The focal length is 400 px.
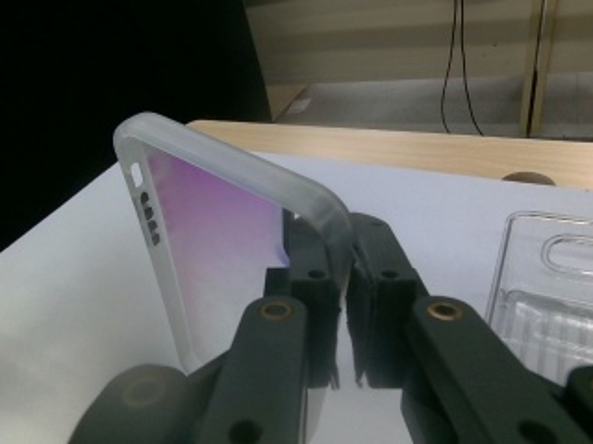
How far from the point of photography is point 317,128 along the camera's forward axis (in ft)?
1.875

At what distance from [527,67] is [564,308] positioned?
1.319 m

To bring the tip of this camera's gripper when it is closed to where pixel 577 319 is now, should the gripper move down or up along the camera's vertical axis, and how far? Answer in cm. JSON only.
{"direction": "down", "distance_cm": 5.6}

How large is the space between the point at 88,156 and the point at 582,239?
3.495 ft

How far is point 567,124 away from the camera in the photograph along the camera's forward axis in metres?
1.448

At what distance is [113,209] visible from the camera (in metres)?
0.512

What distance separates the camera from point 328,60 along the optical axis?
5.202ft

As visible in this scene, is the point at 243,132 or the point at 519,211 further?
the point at 243,132

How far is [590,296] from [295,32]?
154.6 centimetres

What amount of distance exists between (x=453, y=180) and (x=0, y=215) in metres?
0.908

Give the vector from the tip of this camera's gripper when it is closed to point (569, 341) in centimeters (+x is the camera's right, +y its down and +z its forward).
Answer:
(15.9, 6.8, 13.4)

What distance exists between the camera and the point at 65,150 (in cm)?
96.2

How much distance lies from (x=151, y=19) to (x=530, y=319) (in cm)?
127.9

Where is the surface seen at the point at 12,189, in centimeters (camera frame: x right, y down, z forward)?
(-61.2, -7.0, 86.6)

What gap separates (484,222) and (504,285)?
7.0 centimetres

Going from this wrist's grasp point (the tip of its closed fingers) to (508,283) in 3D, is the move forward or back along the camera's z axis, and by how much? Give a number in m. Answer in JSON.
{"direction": "forward", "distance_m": 0.164}

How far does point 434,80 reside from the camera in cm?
145.5

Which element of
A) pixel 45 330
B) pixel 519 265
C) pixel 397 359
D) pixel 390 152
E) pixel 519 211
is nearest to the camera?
pixel 397 359

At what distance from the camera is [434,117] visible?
1.727 metres

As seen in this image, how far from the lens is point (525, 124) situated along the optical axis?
1.451 m

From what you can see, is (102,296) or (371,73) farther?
(371,73)

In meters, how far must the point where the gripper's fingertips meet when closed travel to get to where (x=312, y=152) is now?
0.430

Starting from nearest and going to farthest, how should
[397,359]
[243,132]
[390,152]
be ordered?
[397,359], [390,152], [243,132]

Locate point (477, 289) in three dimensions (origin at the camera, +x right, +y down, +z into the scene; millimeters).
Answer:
(131, 49, 291)

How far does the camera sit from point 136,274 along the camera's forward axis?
0.406m

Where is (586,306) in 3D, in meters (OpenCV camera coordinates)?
(0.186, 0.054, 0.255)

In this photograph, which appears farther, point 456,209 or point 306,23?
point 306,23
